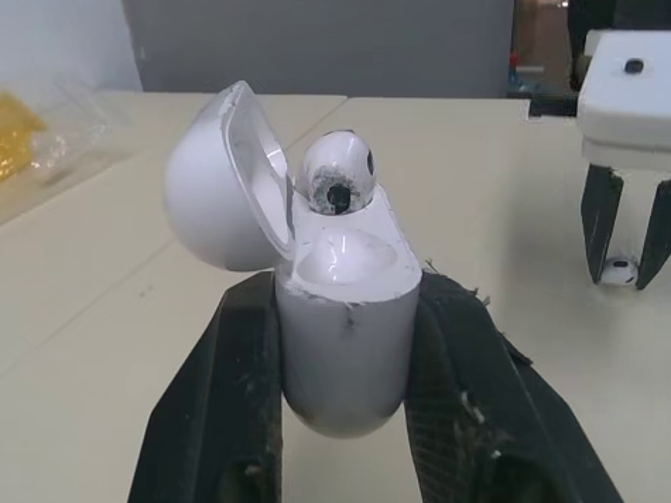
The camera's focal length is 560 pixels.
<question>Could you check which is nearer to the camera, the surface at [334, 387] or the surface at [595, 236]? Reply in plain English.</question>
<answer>The surface at [334, 387] is closer.</answer>
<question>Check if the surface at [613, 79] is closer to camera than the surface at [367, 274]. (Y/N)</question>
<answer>N</answer>
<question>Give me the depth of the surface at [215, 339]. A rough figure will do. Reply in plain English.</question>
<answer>7 cm from the camera.</answer>
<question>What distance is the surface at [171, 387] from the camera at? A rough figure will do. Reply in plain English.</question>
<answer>7 cm from the camera.</answer>
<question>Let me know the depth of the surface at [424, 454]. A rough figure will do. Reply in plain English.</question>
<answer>Roughly 8 cm.</answer>
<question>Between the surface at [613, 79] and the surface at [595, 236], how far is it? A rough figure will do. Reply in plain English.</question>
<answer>Approximately 10 cm.</answer>
